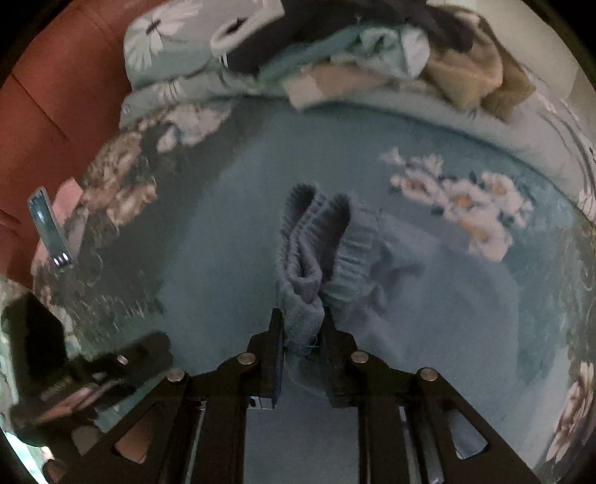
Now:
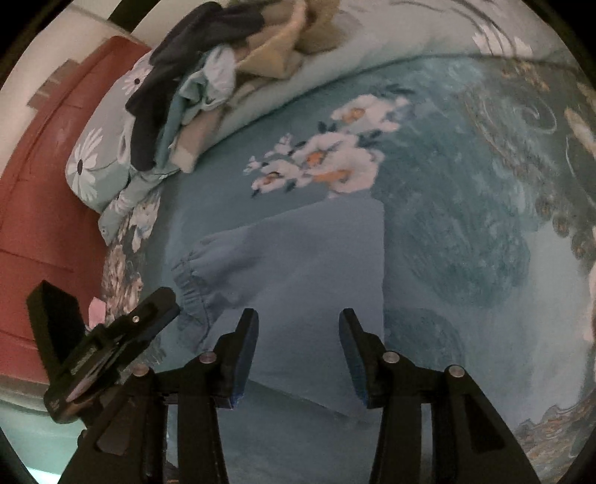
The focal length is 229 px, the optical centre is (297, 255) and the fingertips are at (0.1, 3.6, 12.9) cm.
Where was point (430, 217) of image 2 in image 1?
[524, 310]
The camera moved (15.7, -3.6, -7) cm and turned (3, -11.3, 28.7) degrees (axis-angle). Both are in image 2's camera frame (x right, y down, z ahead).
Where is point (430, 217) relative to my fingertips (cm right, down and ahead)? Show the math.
Match in image 1: (524, 310)
Lens distortion: too large to triangulate
Estimated depth ≈ 16.5 cm
Right of the camera ≈ 11.1 cm
Down from the camera ≈ -3.1 cm
Offset = (right, down, depth) - fingertips = (11.1, -3.1, 16.5) - (0.1, 3.6, 12.9) = (11.0, -6.7, 3.6) cm
Between the fingers? no
